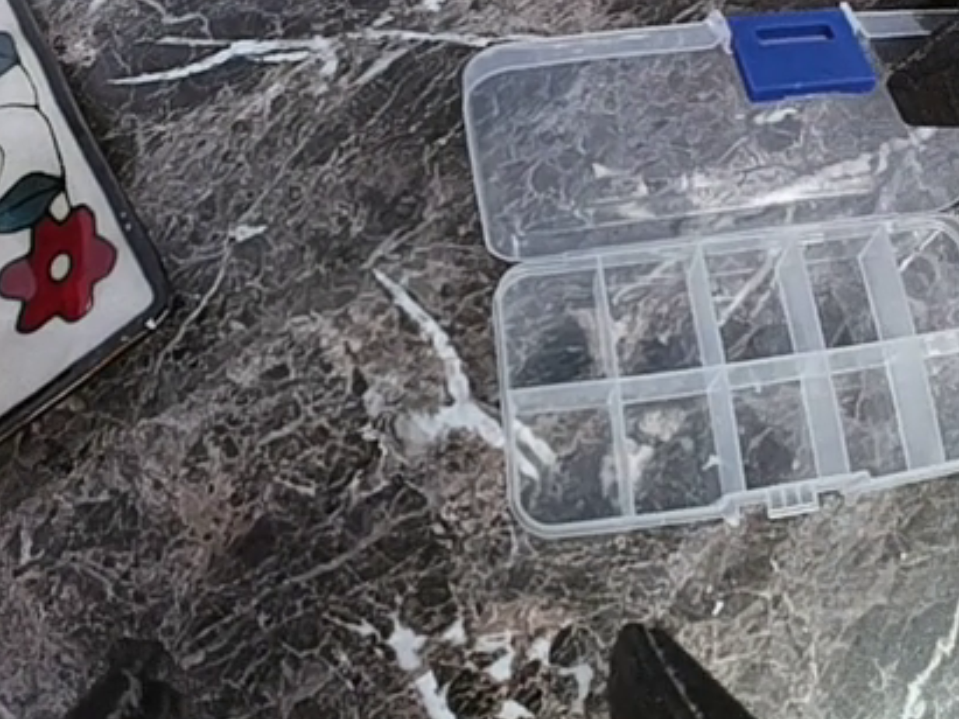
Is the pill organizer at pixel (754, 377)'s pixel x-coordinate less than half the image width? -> no
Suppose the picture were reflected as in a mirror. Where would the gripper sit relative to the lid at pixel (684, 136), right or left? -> right
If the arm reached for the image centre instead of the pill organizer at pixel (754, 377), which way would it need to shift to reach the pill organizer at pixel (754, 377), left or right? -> right
